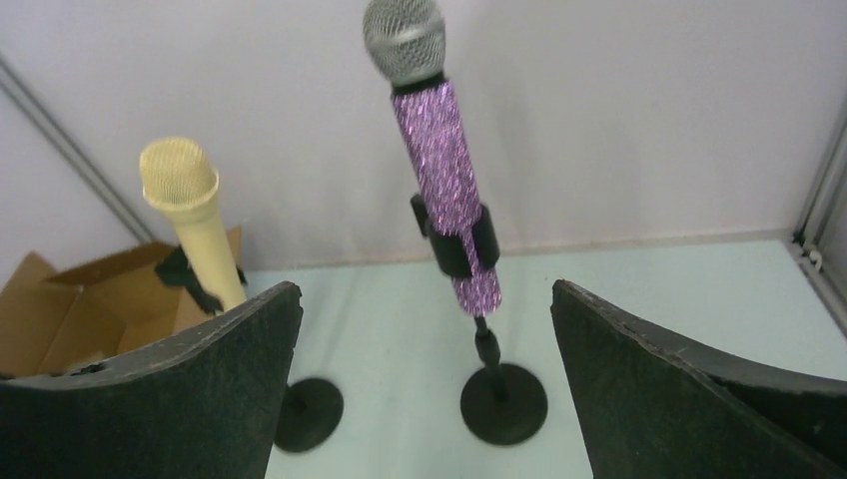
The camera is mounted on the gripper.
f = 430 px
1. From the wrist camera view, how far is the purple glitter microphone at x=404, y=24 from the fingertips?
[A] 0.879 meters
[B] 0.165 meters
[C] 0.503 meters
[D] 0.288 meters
B
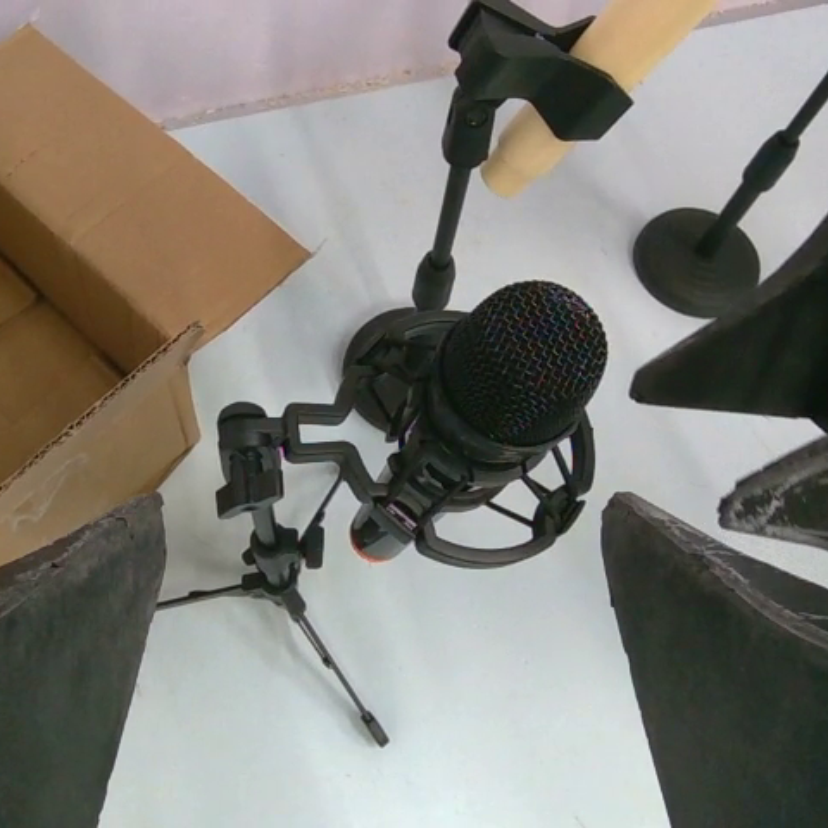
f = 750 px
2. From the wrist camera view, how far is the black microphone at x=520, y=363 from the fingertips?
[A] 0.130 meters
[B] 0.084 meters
B
